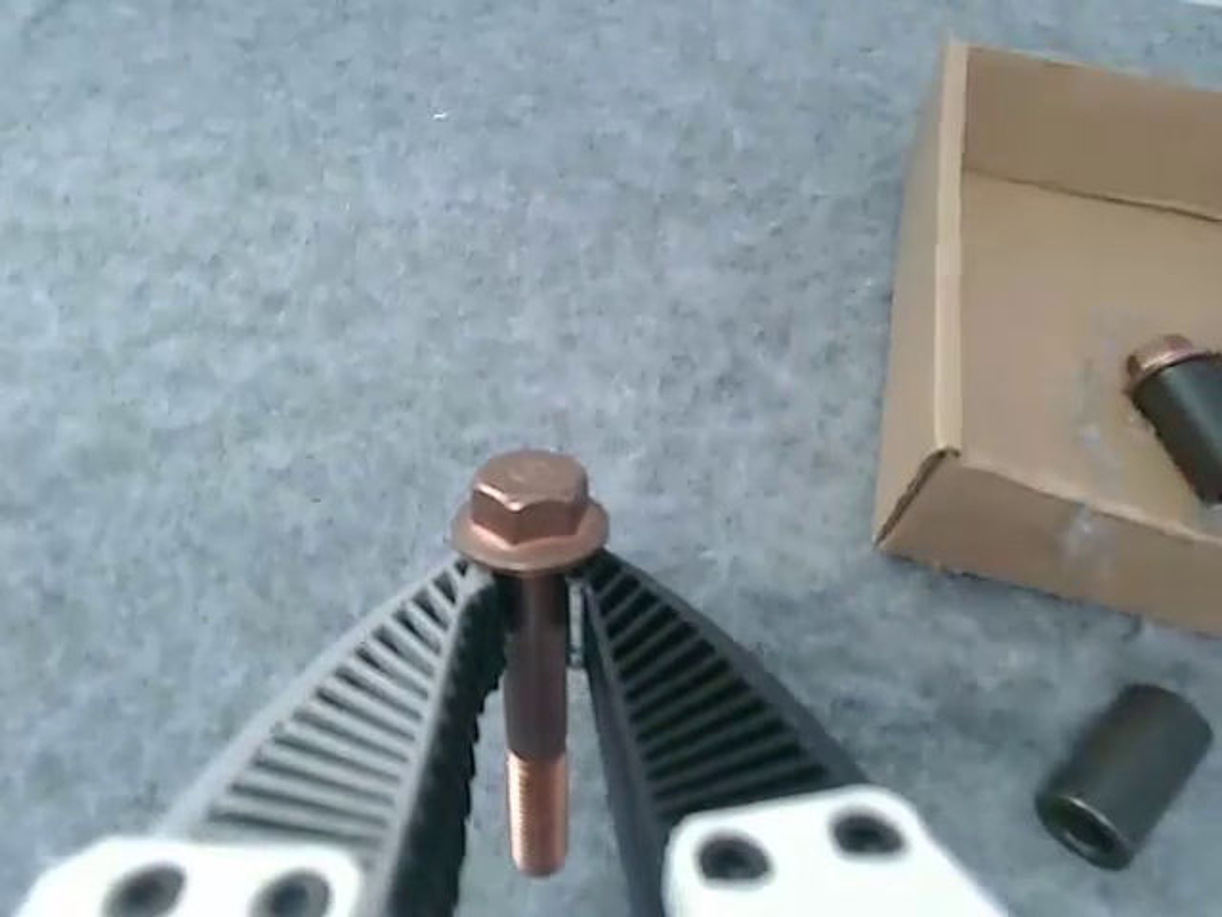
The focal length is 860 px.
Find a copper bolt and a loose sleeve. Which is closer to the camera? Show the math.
Copper bolt: pixel (529, 633), depth ≈ 11.4 cm
Loose sleeve: pixel (1127, 774), depth ≈ 15.3 cm
Depths: 11.4 < 15.3
Closer: copper bolt
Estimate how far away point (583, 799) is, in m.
0.16
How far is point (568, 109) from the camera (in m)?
0.28
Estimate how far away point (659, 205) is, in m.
0.26
